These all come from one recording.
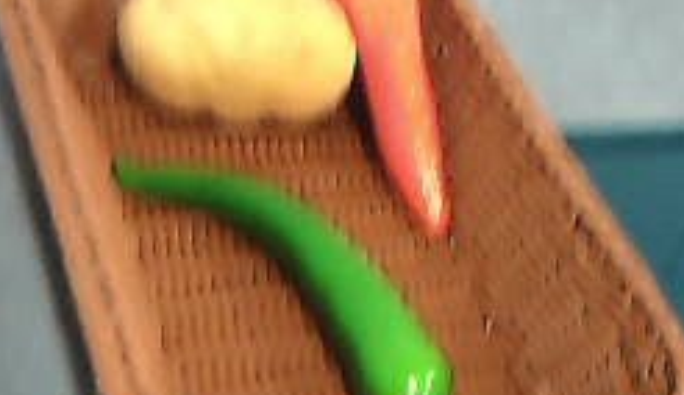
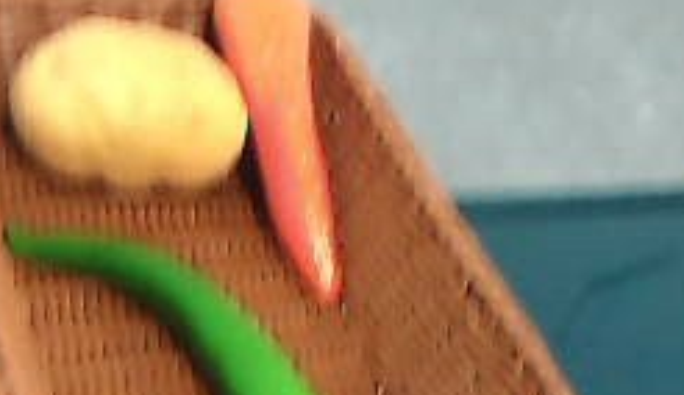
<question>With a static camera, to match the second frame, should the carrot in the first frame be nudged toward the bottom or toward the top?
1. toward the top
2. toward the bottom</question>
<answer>2. toward the bottom</answer>
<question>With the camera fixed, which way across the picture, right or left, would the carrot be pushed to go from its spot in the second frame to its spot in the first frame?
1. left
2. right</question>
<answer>2. right</answer>
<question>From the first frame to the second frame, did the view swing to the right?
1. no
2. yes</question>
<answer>2. yes</answer>
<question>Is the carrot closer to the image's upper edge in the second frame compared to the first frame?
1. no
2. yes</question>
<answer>1. no</answer>
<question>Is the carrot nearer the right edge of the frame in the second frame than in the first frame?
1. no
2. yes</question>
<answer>1. no</answer>
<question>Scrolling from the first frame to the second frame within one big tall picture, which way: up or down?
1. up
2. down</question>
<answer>1. up</answer>
